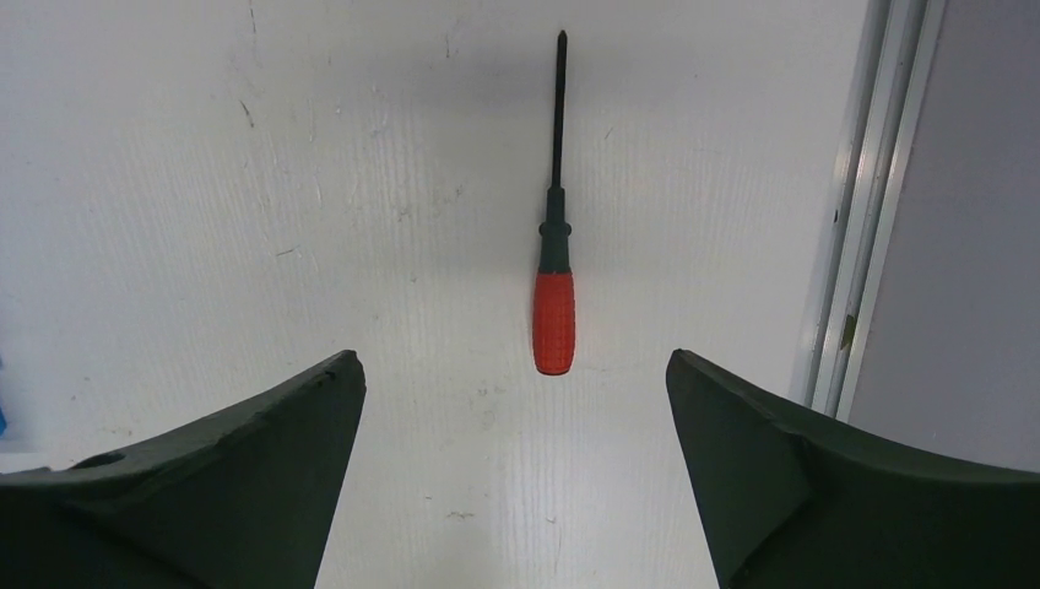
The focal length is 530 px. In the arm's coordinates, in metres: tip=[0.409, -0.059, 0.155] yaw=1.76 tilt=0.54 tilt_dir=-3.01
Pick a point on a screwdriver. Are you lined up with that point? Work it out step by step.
Screwdriver: pixel (553, 282)
Spot straight below the gripper: (509, 241)
Gap right in the image ≈ 0.021 m
Gap up in the image ≈ -0.018 m
Image right, in the arm's axes = (cos(yaw), sin(yaw)) = (cos(1.76), sin(1.76)) = (-0.188, 0.982)
Image up, in the arm's axes = (-sin(yaw), cos(yaw)) = (-0.982, -0.188)
Move = gap right · image right + gap up · image up = 0.021 · (-0.188, 0.982) + (-0.018) · (-0.982, -0.188) = (0.014, 0.024) m
New position = tip + move = (0.409, -0.059) + (0.014, 0.024) = (0.423, -0.035) m
Distance to move = √(0.014² + 0.024²) = 0.028 m
Lined up (within 0.02 m)? 0.028 ≥ 0.02, so no
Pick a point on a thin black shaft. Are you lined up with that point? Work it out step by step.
Thin black shaft: pixel (561, 39)
Spot straight below the gripper: (509, 241)
Gap right in the image ≈ 0.024 m
Gap up in the image ≈ 0.095 m
Image right, in the arm's axes = (cos(yaw), sin(yaw)) = (cos(1.76), sin(1.76)) = (-0.188, 0.982)
Image up, in the arm's axes = (-sin(yaw), cos(yaw)) = (-0.982, -0.188)
Move = gap right · image right + gap up · image up = 0.024 · (-0.188, 0.982) + 0.095 · (-0.982, -0.188) = (-0.098, 0.006) m
New position = tip + move = (0.409, -0.059) + (-0.098, 0.006) = (0.311, -0.053) m
Distance to move = √((-0.098)² + 0.006²) = 0.098 m
Lined up (within 0.02 m)? 0.098 ≥ 0.02, so no
